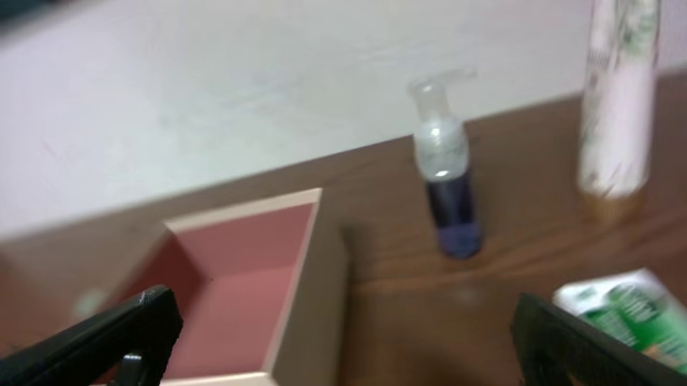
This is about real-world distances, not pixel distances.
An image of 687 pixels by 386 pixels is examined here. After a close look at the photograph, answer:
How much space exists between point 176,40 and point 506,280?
1.928ft

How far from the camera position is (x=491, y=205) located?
382 millimetres

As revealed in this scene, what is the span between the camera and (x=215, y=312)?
14.60 inches

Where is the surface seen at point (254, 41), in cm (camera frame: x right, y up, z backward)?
(-13.5, 23.8, -55.0)

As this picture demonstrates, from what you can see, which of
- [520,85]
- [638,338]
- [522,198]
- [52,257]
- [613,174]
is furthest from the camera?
[52,257]

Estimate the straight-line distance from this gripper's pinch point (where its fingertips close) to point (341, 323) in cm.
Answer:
22.9

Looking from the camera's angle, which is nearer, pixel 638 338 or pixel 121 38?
pixel 638 338

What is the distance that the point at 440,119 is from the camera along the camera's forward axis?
0.923 ft

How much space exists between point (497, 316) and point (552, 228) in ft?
0.38

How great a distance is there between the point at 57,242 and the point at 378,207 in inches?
25.68

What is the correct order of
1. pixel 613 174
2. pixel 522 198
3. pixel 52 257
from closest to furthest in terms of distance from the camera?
pixel 613 174 → pixel 522 198 → pixel 52 257

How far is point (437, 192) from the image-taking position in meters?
0.30

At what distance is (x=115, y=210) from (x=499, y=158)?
0.74m

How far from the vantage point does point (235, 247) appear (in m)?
0.39

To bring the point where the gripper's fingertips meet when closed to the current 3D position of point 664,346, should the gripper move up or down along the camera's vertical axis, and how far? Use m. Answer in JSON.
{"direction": "down", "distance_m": 0.051}

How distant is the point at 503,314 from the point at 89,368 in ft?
0.90

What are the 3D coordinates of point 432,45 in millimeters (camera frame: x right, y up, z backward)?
(137, 219, -519)

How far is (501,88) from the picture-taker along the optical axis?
1.766 ft

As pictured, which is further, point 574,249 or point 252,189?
point 252,189

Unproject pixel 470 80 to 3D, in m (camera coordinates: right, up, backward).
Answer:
(0.202, 0.172, -0.538)

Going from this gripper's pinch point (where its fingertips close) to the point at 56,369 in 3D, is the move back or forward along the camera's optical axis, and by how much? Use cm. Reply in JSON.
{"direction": "back", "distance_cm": 3.7}

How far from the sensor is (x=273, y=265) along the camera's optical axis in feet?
1.31

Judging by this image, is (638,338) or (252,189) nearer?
(638,338)

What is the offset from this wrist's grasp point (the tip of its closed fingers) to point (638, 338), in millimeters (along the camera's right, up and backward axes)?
(172, -50, -104)

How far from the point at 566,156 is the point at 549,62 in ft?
0.58

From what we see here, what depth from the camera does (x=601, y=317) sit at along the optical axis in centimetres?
21.6

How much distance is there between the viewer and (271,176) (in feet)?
2.10
